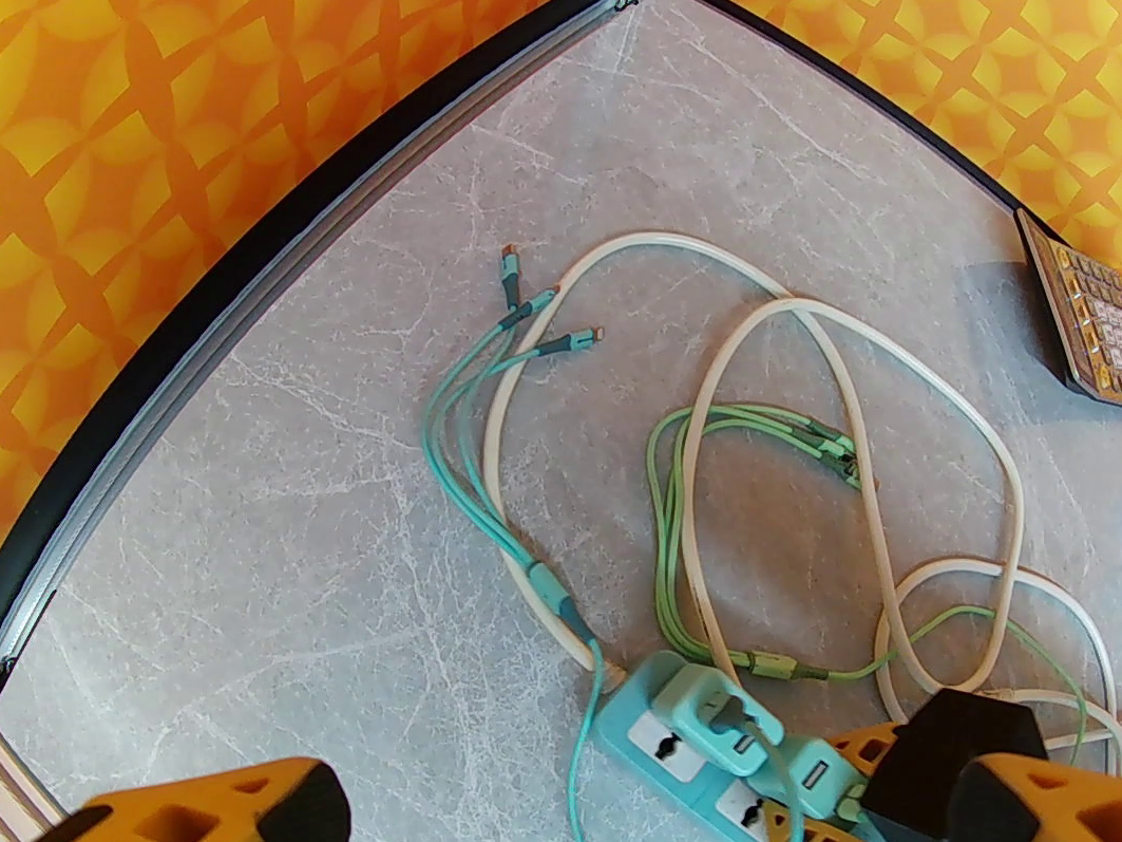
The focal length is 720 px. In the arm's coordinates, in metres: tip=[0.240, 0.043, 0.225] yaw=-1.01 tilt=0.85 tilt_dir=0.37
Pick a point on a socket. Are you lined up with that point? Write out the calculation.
Socket: pixel (645, 744)
Where the gripper would land if lowered vertically: (487, 724)
Offset right in the picture ≈ 0.061 m
Offset up in the picture ≈ -0.006 m
Picture right, in the arm's axes = (cos(yaw), sin(yaw)) = (cos(-1.01), sin(-1.01)) = (0.532, -0.847)
Picture up, in the arm's axes = (-sin(yaw), cos(yaw)) = (0.847, 0.532)
Move = offset right · picture right + offset up · picture up = 0.061 · (0.532, -0.847) + (-0.006) · (0.847, 0.532) = (0.027, -0.055) m
Goal = tip + move = (0.240, 0.043) + (0.027, -0.055) = (0.267, -0.012) m
Distance to move = √(0.027² + (-0.055)²) = 0.061 m
Lined up (within 0.02 m)? 0.061 ≥ 0.02, so no
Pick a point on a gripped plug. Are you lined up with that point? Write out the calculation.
Gripped plug: pixel (821, 774)
Where the gripper would land if lowered vertically: (487, 724)
Offset right in the picture ≈ 0.113 m
Offset up in the picture ≈ -0.020 m
Picture right, in the arm's axes = (cos(yaw), sin(yaw)) = (cos(-1.01), sin(-1.01)) = (0.532, -0.847)
Picture up, in the arm's axes = (-sin(yaw), cos(yaw)) = (0.847, 0.532)
Move = offset right · picture right + offset up · picture up = 0.113 · (0.532, -0.847) + (-0.020) · (0.847, 0.532) = (0.043, -0.106) m
Goal = tip + move = (0.240, 0.043) + (0.043, -0.106) = (0.283, -0.063) m
Distance to move = √(0.043² + (-0.106)²) = 0.114 m
Lined up (within 0.02 m)? 0.114 ≥ 0.02, so no
